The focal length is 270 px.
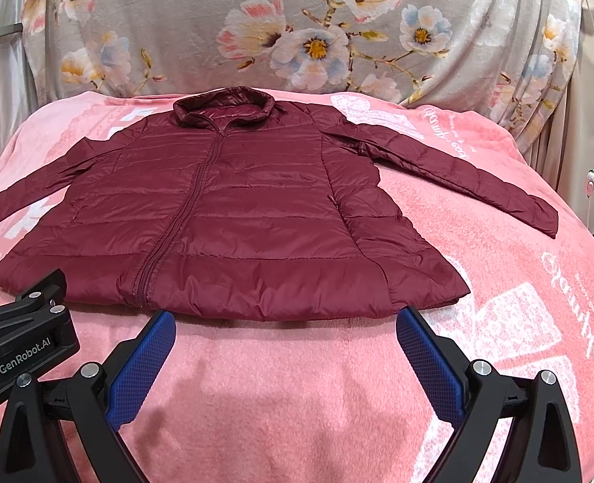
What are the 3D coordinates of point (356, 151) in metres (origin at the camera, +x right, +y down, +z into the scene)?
(0.103, -0.154, 0.448)

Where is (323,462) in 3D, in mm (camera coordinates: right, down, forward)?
(18, 138, 130)

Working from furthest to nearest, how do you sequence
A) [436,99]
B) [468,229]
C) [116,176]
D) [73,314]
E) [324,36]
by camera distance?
[436,99]
[324,36]
[116,176]
[468,229]
[73,314]

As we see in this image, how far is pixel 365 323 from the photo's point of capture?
210mm

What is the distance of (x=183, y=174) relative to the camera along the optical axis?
35.0cm

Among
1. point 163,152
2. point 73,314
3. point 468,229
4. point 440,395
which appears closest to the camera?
point 440,395

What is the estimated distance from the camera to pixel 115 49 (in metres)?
0.502

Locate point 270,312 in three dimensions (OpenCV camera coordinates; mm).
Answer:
(-19, 50, 188)

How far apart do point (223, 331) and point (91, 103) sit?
0.819 metres

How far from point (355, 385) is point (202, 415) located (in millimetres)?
107

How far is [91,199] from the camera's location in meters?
0.301

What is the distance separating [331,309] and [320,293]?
0.57 inches

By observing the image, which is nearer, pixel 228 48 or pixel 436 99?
pixel 228 48

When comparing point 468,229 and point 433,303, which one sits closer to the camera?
point 433,303

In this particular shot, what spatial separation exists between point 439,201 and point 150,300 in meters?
0.381

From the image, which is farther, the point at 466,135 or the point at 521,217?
the point at 466,135

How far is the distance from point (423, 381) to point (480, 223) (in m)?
0.333

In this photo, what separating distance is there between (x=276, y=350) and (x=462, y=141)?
71.4 cm

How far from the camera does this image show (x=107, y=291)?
0.178 m

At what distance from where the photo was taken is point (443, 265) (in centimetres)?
22.7

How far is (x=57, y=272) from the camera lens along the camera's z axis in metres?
0.113

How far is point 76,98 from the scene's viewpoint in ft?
1.803

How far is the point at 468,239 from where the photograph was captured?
297 mm
